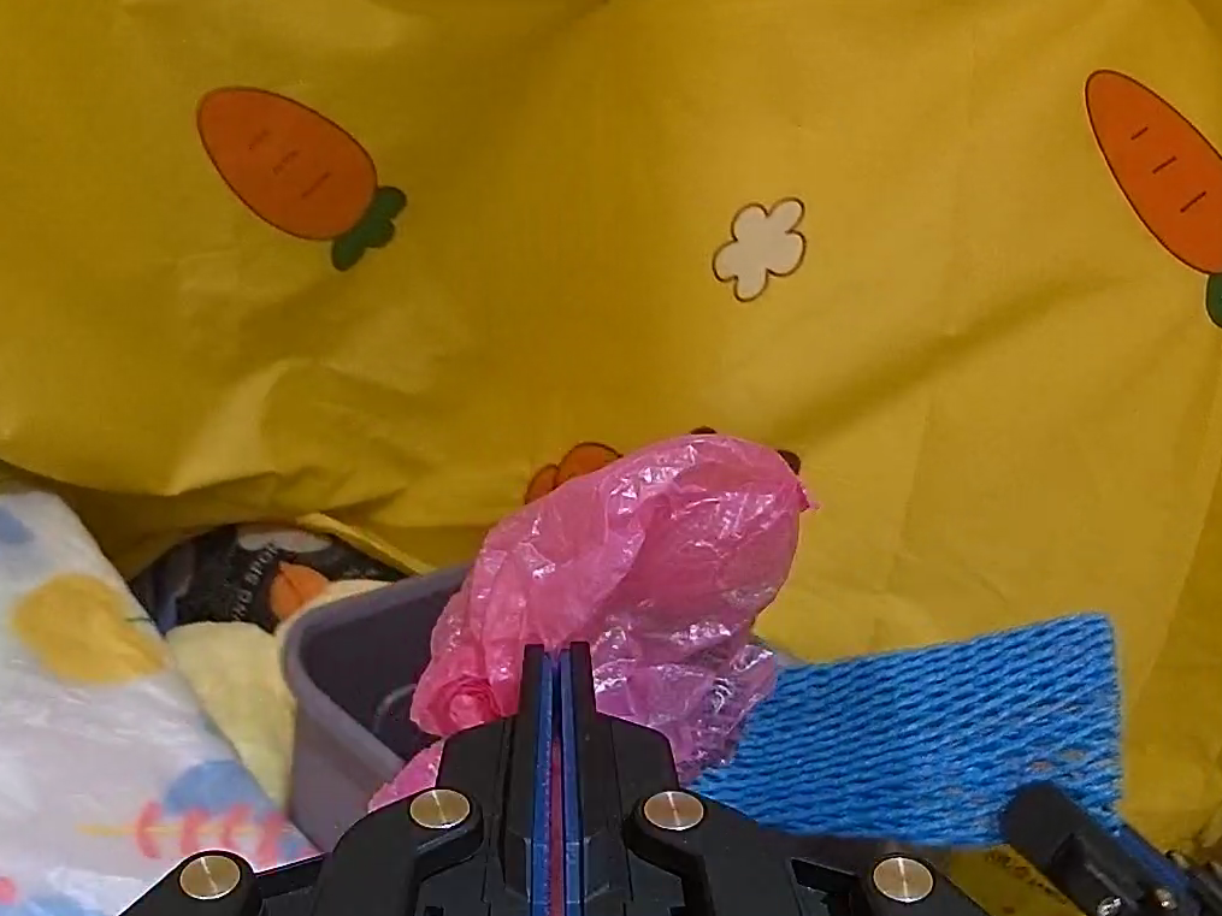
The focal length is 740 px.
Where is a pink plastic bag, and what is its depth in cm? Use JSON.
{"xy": [656, 560], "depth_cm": 12.7}
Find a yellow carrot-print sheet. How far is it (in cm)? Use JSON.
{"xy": [1023, 125], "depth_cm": 32.1}
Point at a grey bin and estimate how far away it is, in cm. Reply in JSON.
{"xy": [355, 657], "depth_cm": 29.6}
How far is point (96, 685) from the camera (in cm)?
26.7
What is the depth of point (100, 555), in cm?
33.6
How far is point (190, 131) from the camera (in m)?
0.35
